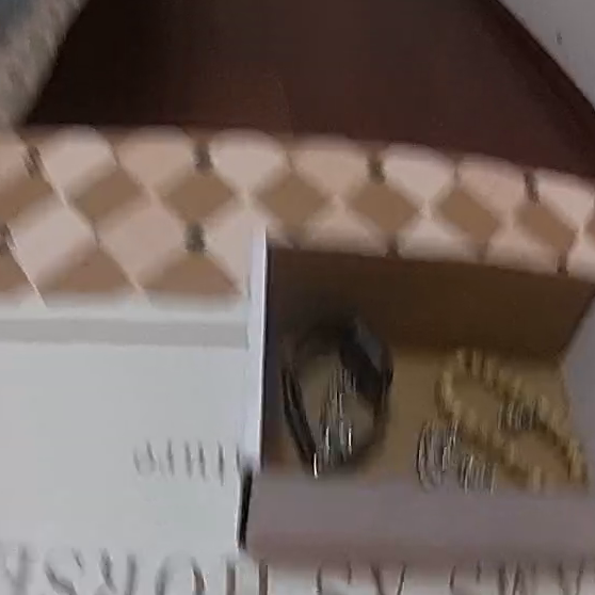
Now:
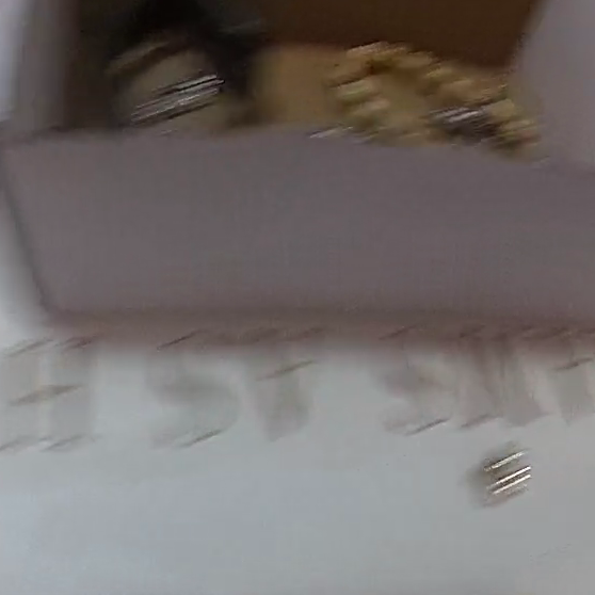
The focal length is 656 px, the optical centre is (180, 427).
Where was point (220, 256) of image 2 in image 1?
[358, 528]
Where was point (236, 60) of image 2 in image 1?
[373, 383]
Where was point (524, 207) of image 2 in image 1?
[531, 509]
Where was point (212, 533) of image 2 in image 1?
out of view
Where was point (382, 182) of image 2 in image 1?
[452, 501]
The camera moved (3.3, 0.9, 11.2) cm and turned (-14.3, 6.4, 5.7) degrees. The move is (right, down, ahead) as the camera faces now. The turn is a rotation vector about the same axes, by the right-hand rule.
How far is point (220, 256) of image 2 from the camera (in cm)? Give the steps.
Same point in image 1: (358, 528)
Lens distortion: too large to triangulate
Depth ≈ 14.3 cm
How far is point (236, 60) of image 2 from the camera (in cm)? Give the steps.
Same point in image 1: (373, 383)
Lens distortion: too large to triangulate
Depth ≈ 17.2 cm
